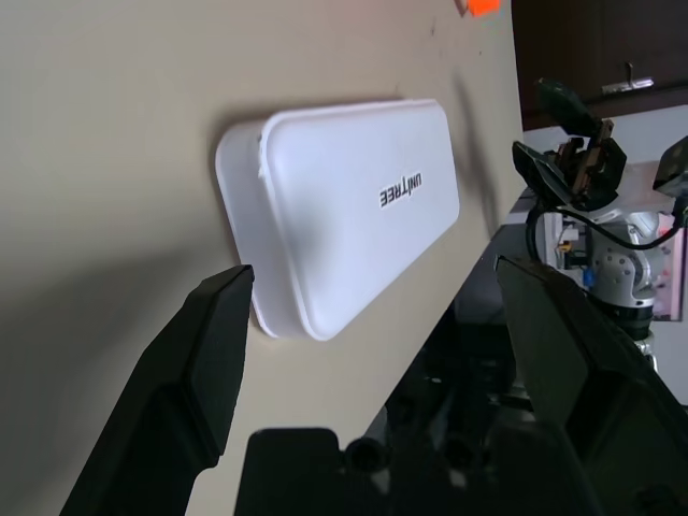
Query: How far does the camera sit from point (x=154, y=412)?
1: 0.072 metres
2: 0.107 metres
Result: 1: 0.072 metres
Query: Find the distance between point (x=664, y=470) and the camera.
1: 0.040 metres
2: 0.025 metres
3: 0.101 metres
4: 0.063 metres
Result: 4: 0.063 metres
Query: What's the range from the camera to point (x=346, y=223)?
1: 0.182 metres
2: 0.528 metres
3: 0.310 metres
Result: 1: 0.182 metres
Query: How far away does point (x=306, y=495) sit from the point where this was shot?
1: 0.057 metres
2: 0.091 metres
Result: 1: 0.057 metres
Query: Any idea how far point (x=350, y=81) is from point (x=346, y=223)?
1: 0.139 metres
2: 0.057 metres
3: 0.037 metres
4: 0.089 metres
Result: 4: 0.089 metres
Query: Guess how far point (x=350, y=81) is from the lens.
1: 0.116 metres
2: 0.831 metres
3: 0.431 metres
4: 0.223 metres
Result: 4: 0.223 metres
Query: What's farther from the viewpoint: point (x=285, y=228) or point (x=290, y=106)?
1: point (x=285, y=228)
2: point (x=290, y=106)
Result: 2: point (x=290, y=106)
